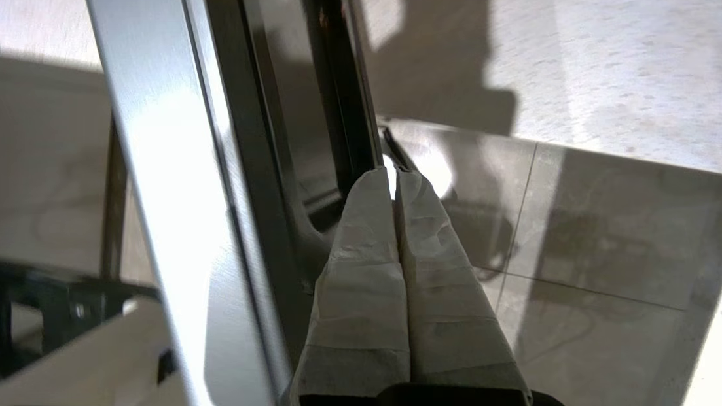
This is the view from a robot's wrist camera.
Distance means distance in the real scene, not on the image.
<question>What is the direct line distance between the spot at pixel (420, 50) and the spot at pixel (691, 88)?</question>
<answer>206mm</answer>
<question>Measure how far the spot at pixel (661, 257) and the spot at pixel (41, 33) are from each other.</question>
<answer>624mm</answer>
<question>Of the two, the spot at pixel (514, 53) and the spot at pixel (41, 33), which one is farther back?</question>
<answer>the spot at pixel (41, 33)</answer>
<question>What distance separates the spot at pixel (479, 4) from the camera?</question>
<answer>337mm</answer>
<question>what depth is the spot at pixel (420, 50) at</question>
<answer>351mm</answer>
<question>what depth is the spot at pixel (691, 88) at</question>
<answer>321mm</answer>
